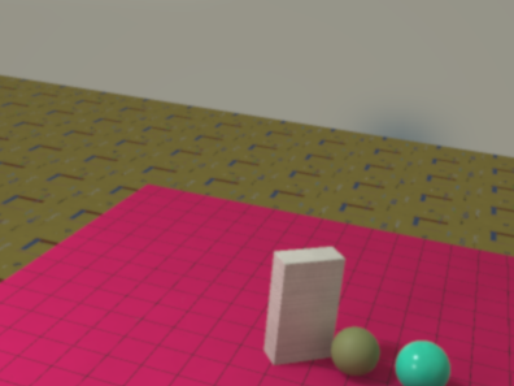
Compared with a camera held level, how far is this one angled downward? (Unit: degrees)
20
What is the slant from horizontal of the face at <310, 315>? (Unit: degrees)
90
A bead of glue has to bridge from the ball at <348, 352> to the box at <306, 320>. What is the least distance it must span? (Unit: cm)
0.6
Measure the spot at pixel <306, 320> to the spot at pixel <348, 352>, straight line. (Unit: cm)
5.7
